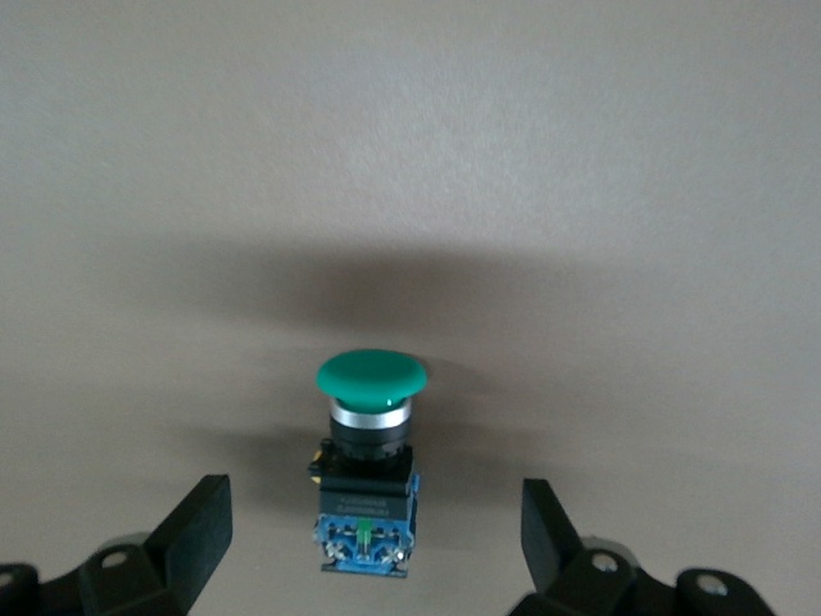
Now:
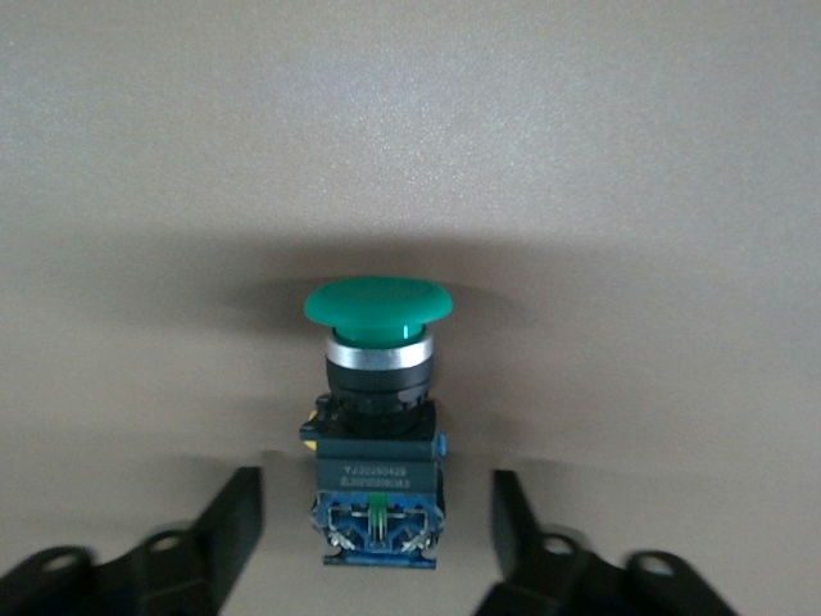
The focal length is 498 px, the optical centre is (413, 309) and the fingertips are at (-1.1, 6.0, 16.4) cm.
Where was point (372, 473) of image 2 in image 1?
[361, 503]
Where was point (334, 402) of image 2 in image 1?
[334, 446]
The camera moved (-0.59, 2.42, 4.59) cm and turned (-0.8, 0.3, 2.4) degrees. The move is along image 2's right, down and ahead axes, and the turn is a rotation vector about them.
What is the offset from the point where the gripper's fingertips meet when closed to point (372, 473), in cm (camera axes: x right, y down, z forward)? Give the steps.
In image 1: (361, 503)
Lens distortion: small, but the point shifts too little to triangulate reliably
Depth by eye ≈ 13.2 cm
Right of the camera = (x - centre x) * depth / focal length = (372 - 413) * 13.2 / 498 = -1.1 cm
Down from the camera = (y - centre y) * depth / focal length = (473 - 309) * 13.2 / 498 = 4.3 cm
Offset = (right, down, depth) - fingertips = (-1.1, 4.3, 13.2) - (-1.1, 6.0, 16.4) = (0.0, -1.7, -3.2) cm
Between the fingers? no
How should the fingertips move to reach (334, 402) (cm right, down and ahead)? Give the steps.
In image 1: (334, 446)
Lens distortion: small
Corrected for the turn = (334, 446) rotated by (0.8, -0.3, -2.4) degrees = (337, 442)
Parallax in y = 442 - 402 = 40 px
Pixels from centre = 442 - 309 = 133 px
Depth = (focal length * move down - pixels from centre * move ahead) / parallax = (498 * 2.42 - 133 * 4.59) / 40 = (1205.16 - 610.47) / 40 = 594.69 / 40 = 14.9 cm
Right of the camera = (x - centre x) * depth / focal length = (334 - 413) * 14.9 / 498 = -2.4 cm
Down from the camera = (y - centre y) * depth / focal length = (402 - 309) * 14.9 / 498 = 2.8 cm
Offset = (right, down, depth) - fingertips = (-2.4, 2.8, 14.9) - (-1.1, 6.0, 16.4) = (-1.3, -3.2, -1.5) cm
Between the fingers? no
